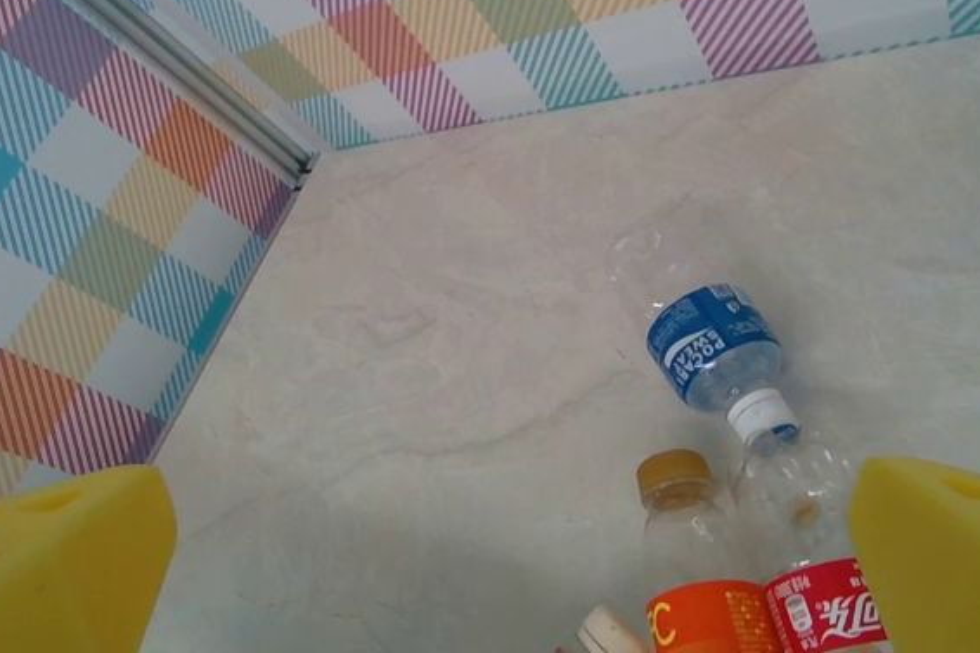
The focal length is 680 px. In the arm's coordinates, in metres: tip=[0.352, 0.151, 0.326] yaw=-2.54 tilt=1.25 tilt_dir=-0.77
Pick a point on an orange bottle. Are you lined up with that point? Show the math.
Orange bottle: pixel (700, 617)
Going straight down, the gripper lands: below the image
Gap right in the image ≈ -0.051 m
Gap up in the image ≈ 0.042 m
Image right, in the arm's axes = (cos(yaw), sin(yaw)) = (cos(-2.54), sin(-2.54)) = (-0.824, -0.566)
Image up, in the arm's axes = (-sin(yaw), cos(yaw)) = (0.566, -0.824)
Move = gap right · image right + gap up · image up = -0.051 · (-0.824, -0.566) + 0.042 · (0.566, -0.824) = (0.066, -0.006) m
Target = tip + move = (0.352, 0.151) + (0.066, -0.006) = (0.418, 0.145) m
Length of the move = √(0.066² + (-0.006)²) = 0.066 m
Lined up (within 0.02 m)? 0.066 ≥ 0.02, so no
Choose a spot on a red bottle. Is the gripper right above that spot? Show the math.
Red bottle: pixel (821, 594)
Going straight down, the gripper lands: below the image
Gap right in the image ≈ 0.003 m
Gap up in the image ≈ 0.043 m
Image right, in the arm's axes = (cos(yaw), sin(yaw)) = (cos(-2.54), sin(-2.54)) = (-0.824, -0.566)
Image up, in the arm's axes = (-sin(yaw), cos(yaw)) = (0.566, -0.824)
Move = gap right · image right + gap up · image up = 0.003 · (-0.824, -0.566) + 0.043 · (0.566, -0.824) = (0.022, -0.037) m
Target = tip + move = (0.352, 0.151) + (0.022, -0.037) = (0.374, 0.114) m
Length of the move = √(0.022² + (-0.037)²) = 0.043 m
Lined up (within 0.02 m)? 0.043 ≥ 0.02, so no
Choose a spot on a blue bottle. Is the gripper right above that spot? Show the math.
Blue bottle: pixel (712, 343)
Going straight down, the gripper lands: below the image
Gap right in the image ≈ -0.015 m
Gap up in the image ≈ 0.172 m
Image right, in the arm's axes = (cos(yaw), sin(yaw)) = (cos(-2.54), sin(-2.54)) = (-0.824, -0.566)
Image up, in the arm's axes = (-sin(yaw), cos(yaw)) = (0.566, -0.824)
Move = gap right · image right + gap up · image up = -0.015 · (-0.824, -0.566) + 0.172 · (0.566, -0.824) = (0.110, -0.133) m
Target = tip + move = (0.352, 0.151) + (0.110, -0.133) = (0.462, 0.018) m
Length of the move = √(0.110² + (-0.133)²) = 0.173 m
Lined up (within 0.02 m)? 0.173 ≥ 0.02, so no
